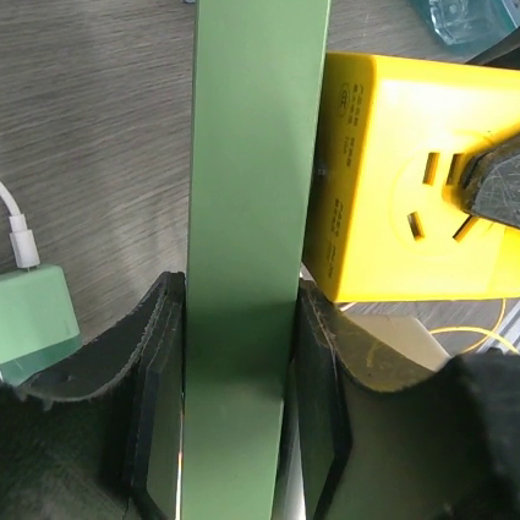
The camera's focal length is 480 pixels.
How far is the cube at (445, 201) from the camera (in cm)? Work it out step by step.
Actual span: about 5.8 cm
Endpoints: (434, 300), (462, 64)
Span in the image = sqrt((462 - 434)^2 + (300 - 64)^2) = 238 px
Distance from the camera = focal length * actual span / span in the image = 480 * 5.8 / 238 = 11.7 cm
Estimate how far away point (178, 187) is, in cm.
27.3
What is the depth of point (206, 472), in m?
0.133
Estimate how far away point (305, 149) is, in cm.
10.7
